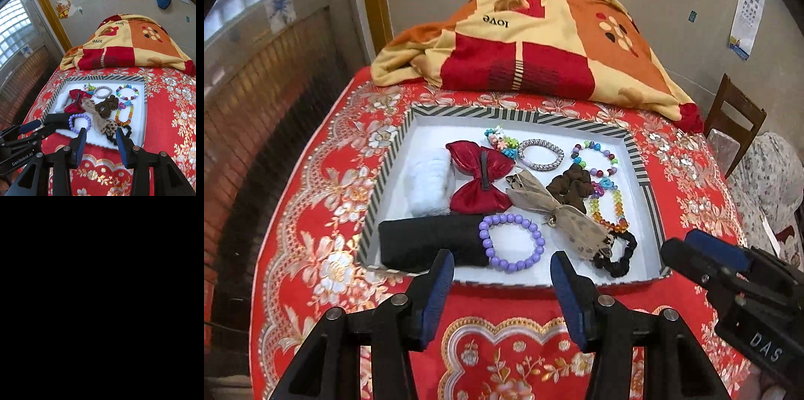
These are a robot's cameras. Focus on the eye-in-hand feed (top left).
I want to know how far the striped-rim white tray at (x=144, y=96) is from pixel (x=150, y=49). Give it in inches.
10.1 inches

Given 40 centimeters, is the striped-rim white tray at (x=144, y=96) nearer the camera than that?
yes

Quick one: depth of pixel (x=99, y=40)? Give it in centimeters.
44.1 centimeters

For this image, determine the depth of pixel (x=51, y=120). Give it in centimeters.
27.2 centimeters

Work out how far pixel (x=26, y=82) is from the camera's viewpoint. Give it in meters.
0.476 meters

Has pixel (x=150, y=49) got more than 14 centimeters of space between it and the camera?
yes

